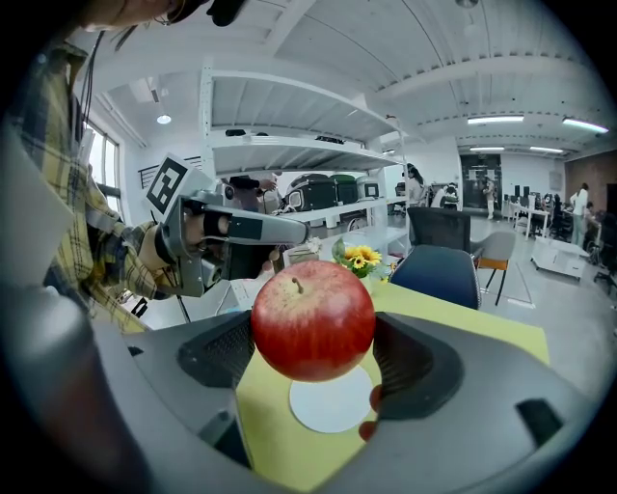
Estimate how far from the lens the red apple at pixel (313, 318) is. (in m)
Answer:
around 0.062 metres
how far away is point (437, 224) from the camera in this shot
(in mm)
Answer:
around 818 millimetres
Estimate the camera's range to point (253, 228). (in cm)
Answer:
around 13.5 centimetres
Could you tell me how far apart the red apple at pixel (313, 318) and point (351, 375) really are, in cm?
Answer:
around 28.7 centimetres
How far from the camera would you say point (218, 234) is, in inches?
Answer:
around 5.4 inches
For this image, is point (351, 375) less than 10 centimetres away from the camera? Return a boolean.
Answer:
false
